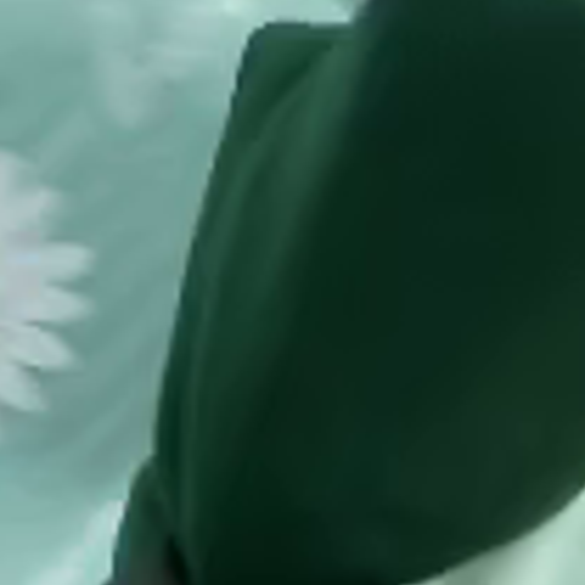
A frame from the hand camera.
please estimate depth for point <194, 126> About 48.5 centimeters from the camera.
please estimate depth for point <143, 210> About 48.8 centimeters from the camera.
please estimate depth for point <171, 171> About 48.6 centimeters from the camera.
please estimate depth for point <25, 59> About 48.0 centimeters from the camera.
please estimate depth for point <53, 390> About 49.3 centimeters from the camera.
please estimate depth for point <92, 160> About 48.5 centimeters from the camera.
